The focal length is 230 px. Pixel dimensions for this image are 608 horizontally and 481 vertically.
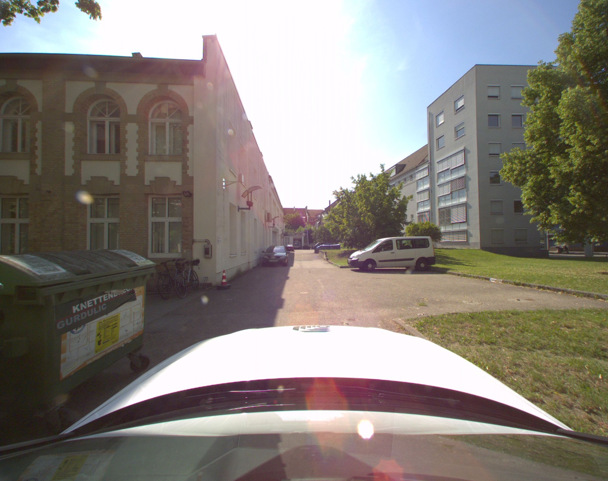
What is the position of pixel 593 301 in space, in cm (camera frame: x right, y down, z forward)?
(680, 146, 542)

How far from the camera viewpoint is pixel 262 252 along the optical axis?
1824cm

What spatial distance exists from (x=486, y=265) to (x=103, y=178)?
1978 cm

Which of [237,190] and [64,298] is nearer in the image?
[64,298]

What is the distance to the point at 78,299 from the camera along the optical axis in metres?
1.95

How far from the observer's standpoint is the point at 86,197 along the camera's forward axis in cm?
808

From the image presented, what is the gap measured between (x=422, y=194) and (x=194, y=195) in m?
32.9

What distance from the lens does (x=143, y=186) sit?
799 cm

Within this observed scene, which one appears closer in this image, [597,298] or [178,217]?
[597,298]

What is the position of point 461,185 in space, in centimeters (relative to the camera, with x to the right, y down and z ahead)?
(1799, -622, 2675)

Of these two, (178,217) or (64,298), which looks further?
(178,217)

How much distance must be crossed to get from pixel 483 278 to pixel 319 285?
6.74 m

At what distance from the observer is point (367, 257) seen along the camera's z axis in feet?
41.4

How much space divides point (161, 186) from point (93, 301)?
7.08 m

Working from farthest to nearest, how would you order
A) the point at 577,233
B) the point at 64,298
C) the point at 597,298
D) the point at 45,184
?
the point at 577,233, the point at 45,184, the point at 597,298, the point at 64,298

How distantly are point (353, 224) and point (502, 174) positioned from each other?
10278mm

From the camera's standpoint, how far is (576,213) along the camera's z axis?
9.65 m

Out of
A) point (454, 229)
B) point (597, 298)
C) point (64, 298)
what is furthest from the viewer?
point (454, 229)

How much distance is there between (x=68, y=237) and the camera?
7853 mm

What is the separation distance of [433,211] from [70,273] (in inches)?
1375

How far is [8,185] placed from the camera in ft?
25.2

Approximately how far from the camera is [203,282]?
7684mm

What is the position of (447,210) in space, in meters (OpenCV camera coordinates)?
(17.51, -3.52, 28.65)
